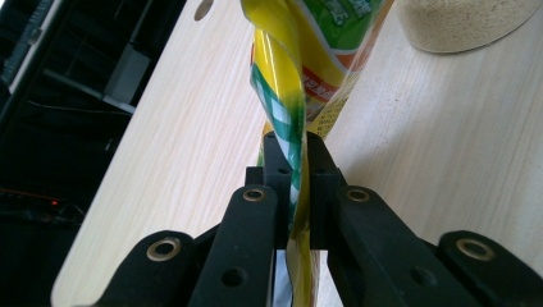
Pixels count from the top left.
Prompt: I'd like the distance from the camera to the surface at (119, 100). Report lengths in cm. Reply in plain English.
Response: The surface at (119, 100) sits 151.3 centimeters from the camera.

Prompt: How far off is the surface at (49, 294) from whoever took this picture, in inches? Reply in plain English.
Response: Along the camera's viewing axis, the surface at (49, 294) is 47.1 inches out.

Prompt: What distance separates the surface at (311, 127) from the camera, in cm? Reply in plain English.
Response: The surface at (311, 127) is at a depth of 11.5 centimeters.

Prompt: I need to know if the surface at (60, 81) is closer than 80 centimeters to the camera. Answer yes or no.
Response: no

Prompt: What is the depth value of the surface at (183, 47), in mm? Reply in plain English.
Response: In camera coordinates, the surface at (183, 47) has a depth of 459 millimeters.

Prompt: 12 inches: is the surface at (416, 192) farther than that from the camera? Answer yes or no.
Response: no

